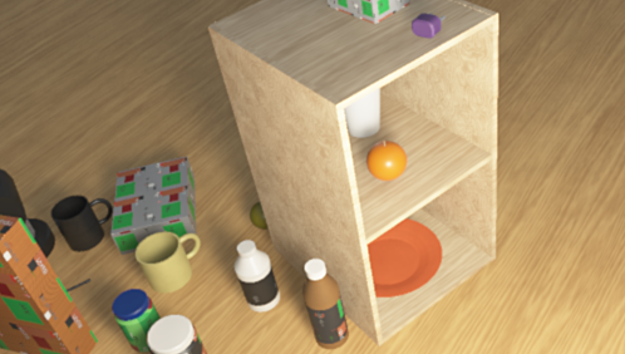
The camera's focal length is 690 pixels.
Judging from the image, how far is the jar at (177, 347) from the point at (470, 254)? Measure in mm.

525

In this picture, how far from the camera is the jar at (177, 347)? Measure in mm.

1050

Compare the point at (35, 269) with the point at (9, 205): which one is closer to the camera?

point at (35, 269)

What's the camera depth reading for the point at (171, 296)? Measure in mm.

1261

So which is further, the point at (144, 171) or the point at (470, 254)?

point at (144, 171)

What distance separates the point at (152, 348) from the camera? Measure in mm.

1057

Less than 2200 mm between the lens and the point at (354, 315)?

Yes

